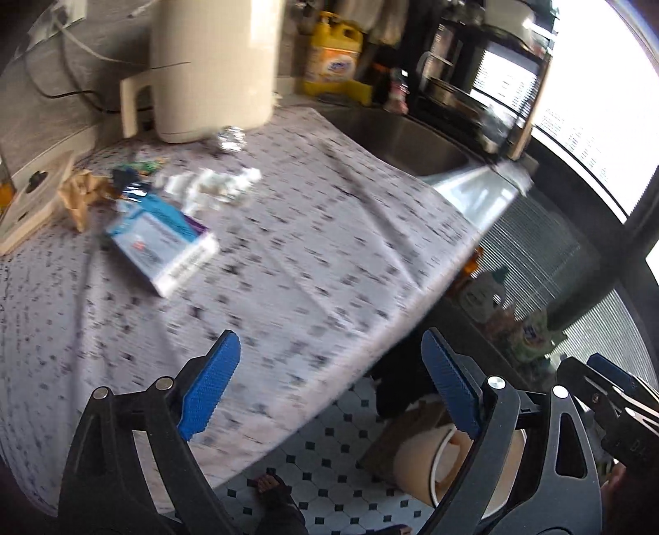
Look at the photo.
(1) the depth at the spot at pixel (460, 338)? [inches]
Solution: Approx. 36.7 inches
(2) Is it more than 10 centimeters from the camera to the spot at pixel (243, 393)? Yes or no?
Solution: Yes
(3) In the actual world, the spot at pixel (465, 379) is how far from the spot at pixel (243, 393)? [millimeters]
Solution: Approx. 128 millimeters
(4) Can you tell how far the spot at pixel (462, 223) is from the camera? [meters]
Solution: Approx. 0.289 meters
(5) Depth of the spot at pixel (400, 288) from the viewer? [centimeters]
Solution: Approx. 21.0 centimeters
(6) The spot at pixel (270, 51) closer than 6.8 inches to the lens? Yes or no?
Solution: No
